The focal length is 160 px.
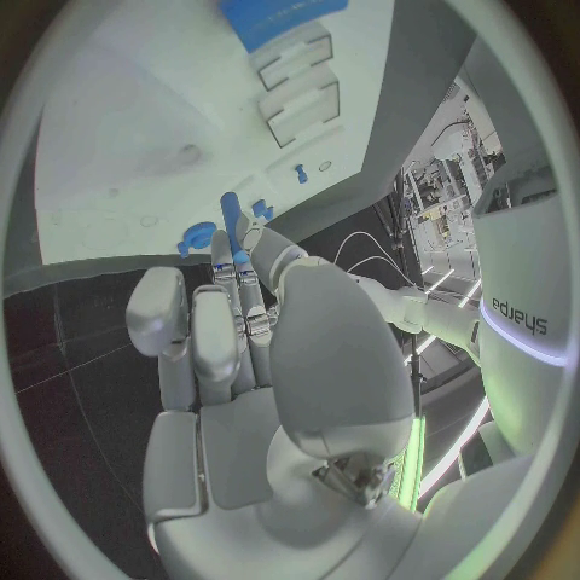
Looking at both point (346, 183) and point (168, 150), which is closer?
point (168, 150)

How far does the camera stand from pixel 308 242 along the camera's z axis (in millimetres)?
765

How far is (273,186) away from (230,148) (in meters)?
0.10

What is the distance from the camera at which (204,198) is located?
0.617ft

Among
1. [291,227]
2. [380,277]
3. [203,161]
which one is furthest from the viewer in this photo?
[380,277]

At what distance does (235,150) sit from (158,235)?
0.520ft

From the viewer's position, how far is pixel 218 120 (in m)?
0.10

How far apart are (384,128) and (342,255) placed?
22.67 inches

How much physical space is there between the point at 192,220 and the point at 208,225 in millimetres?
30

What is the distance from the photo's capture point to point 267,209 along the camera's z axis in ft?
0.92

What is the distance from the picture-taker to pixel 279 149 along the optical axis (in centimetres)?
16.3

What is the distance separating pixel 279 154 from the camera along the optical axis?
171 millimetres

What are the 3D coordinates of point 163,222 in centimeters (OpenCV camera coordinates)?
(-16.7, -7.4, 18.3)

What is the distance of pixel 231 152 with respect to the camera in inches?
5.56

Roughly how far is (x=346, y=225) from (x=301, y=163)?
58.9 centimetres

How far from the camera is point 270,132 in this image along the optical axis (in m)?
0.14

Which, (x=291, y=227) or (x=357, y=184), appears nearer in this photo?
(x=357, y=184)

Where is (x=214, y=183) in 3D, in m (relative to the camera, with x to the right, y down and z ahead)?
(-0.084, -0.103, 0.171)

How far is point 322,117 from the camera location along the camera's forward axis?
0.12m

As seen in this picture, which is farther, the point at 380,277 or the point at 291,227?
the point at 380,277

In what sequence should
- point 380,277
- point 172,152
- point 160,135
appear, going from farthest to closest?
point 380,277, point 172,152, point 160,135

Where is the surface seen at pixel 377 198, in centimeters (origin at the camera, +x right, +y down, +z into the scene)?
(38.6, -29.9, 56.6)

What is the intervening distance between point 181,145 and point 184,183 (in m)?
0.05
